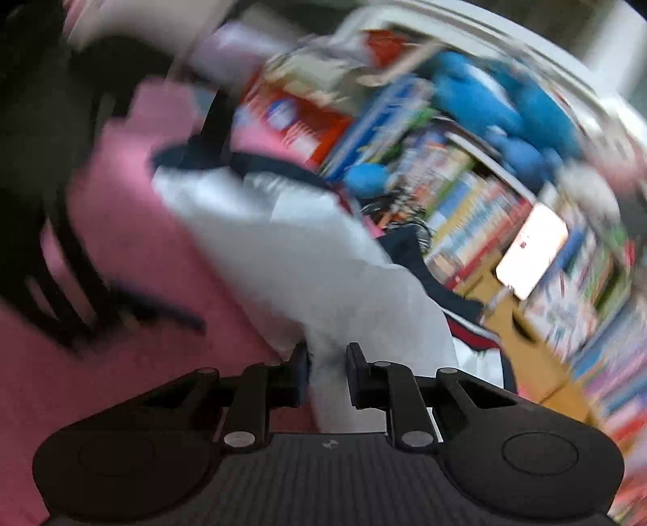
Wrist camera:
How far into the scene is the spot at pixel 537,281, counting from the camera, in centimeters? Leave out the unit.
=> 41.9
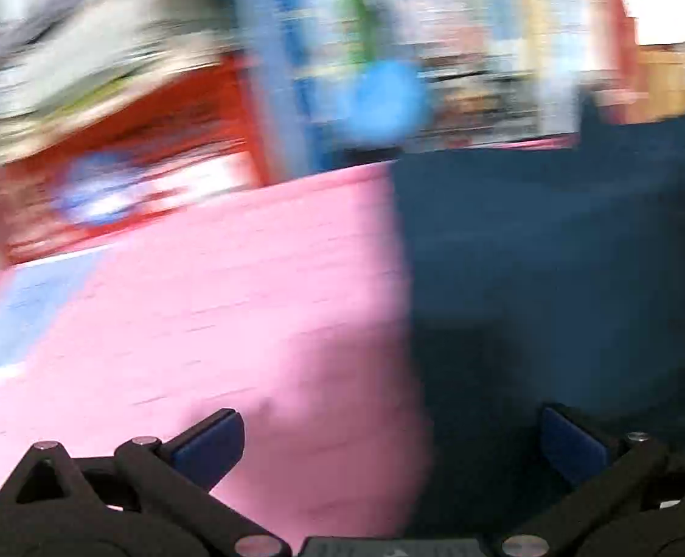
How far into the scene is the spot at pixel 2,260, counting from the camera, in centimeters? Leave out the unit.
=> 43.4
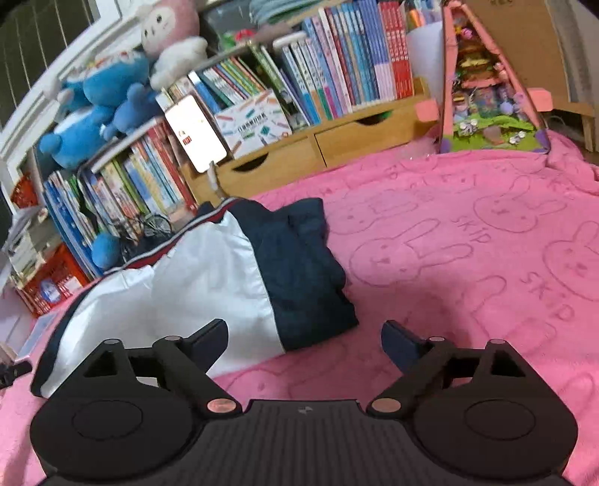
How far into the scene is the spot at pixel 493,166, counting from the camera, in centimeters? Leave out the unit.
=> 27.8
